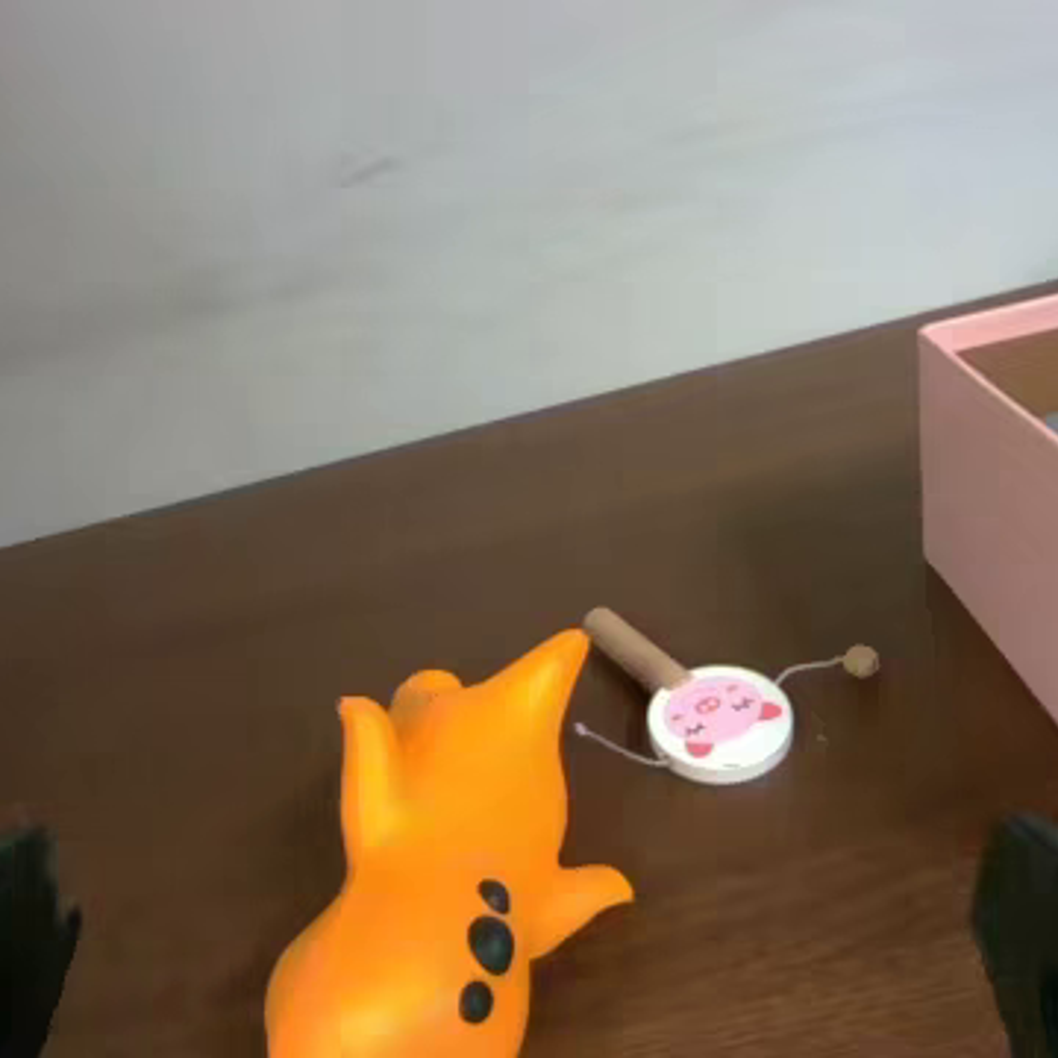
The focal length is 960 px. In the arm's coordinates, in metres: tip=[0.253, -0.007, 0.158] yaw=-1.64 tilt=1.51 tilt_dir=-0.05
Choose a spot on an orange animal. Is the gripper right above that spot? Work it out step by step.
Orange animal: pixel (401, 974)
Where the gripper would land: below the image
Error right in the image ≈ -0.054 m
Error up in the image ≈ 0.068 m
Image right, in the arm's axes = (cos(yaw), sin(yaw)) = (cos(-1.64), sin(-1.64)) = (-0.069, -0.998)
Image up, in the arm's axes = (-sin(yaw), cos(yaw)) = (0.998, -0.069)
Move = error right × image right + error up × image up = -0.054 × (-0.069, -0.998) + 0.068 × (0.998, -0.069) = (0.072, 0.049) m
New position = tip + move = (0.253, -0.007) + (0.072, 0.049) = (0.325, 0.042) m
Length of the move = √(0.072² + 0.049²) = 0.087 m
Lined up (within 0.02 m)? 0.087 ≥ 0.02, so no
